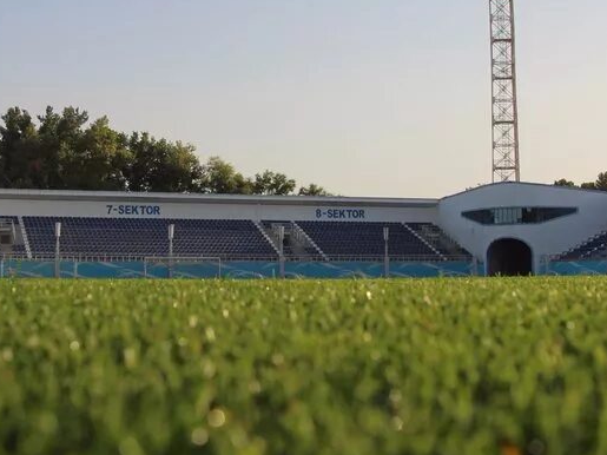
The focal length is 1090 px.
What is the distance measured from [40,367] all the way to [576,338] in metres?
2.05

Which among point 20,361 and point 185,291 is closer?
point 20,361

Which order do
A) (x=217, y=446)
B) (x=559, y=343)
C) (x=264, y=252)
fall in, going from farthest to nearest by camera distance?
(x=264, y=252), (x=559, y=343), (x=217, y=446)

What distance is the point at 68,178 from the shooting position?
70.6m

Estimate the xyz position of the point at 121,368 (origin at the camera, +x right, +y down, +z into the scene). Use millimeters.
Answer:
(-539, 415, 3251)

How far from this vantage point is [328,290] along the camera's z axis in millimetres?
9081

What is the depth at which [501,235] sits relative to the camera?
54.0m

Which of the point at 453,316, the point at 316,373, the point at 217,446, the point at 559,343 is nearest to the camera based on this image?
the point at 217,446

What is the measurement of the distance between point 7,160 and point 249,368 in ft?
236

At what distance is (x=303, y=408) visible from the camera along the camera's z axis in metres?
2.48

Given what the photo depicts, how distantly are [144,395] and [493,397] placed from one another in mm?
872

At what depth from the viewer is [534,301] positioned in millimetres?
7127

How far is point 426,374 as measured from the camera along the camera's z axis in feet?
10.00

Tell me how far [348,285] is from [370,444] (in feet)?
27.7

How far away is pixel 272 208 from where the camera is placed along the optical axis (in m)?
56.1

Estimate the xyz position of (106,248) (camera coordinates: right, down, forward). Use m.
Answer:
(-9.00, 0.94, 49.68)

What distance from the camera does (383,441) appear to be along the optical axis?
2246mm

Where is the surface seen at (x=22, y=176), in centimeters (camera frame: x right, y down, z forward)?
(-1862, -338, 7154)

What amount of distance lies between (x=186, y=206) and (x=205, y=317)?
5005 cm

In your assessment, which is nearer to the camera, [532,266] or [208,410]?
[208,410]

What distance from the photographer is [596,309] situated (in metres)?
6.06

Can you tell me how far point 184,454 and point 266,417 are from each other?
13.6 inches

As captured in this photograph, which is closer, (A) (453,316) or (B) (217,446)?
(B) (217,446)
